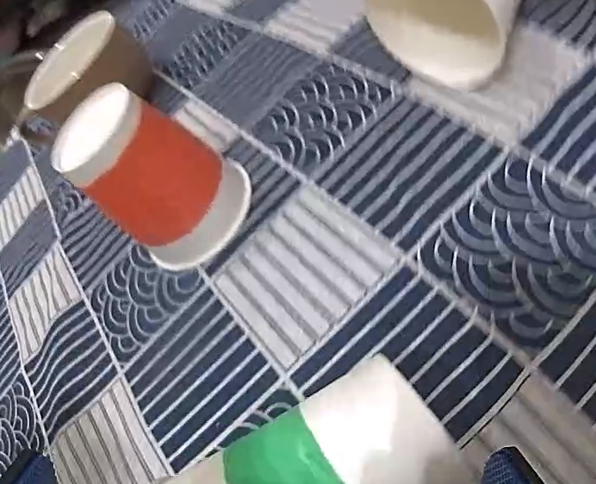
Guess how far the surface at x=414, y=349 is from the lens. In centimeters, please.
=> 20.6cm
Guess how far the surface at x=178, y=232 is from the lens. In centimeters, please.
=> 27.1cm
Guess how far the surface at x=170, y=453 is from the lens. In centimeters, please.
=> 23.6cm
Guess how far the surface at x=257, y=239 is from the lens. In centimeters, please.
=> 27.5cm
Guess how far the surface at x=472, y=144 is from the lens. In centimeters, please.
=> 24.0cm
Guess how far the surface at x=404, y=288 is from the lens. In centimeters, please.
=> 22.2cm
